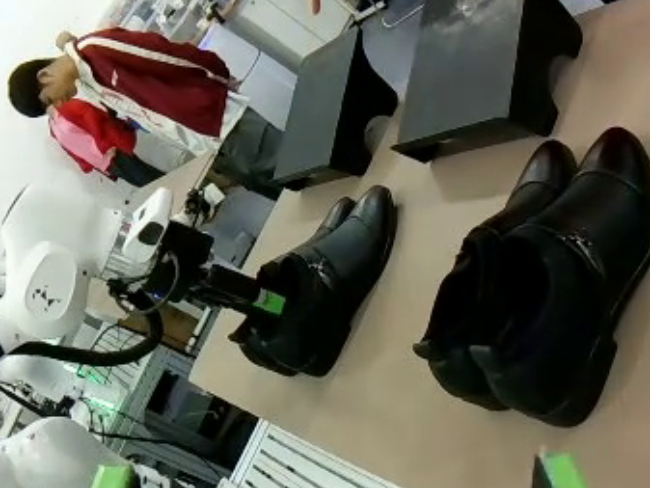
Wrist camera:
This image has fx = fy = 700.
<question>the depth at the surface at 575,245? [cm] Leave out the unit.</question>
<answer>48.9</answer>
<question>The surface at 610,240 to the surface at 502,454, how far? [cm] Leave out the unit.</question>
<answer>19.2</answer>
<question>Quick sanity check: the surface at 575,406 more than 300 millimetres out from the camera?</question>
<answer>Yes.</answer>
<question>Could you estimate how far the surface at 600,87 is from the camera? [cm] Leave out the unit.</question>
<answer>68.4</answer>
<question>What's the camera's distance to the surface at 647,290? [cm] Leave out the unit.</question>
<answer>50.3</answer>
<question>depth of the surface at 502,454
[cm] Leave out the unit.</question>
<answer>53.9</answer>
